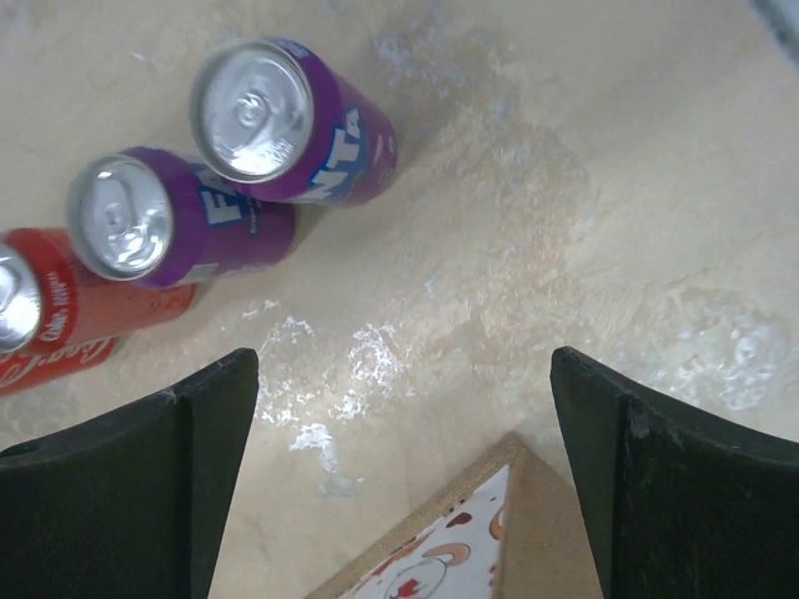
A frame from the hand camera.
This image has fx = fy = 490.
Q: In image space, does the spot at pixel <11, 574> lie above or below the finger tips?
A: below
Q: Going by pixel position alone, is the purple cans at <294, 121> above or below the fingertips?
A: above
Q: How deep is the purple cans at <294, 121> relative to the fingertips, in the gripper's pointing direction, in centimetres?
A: about 9.0cm
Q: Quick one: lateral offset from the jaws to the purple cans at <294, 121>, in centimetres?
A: left: 4.2cm
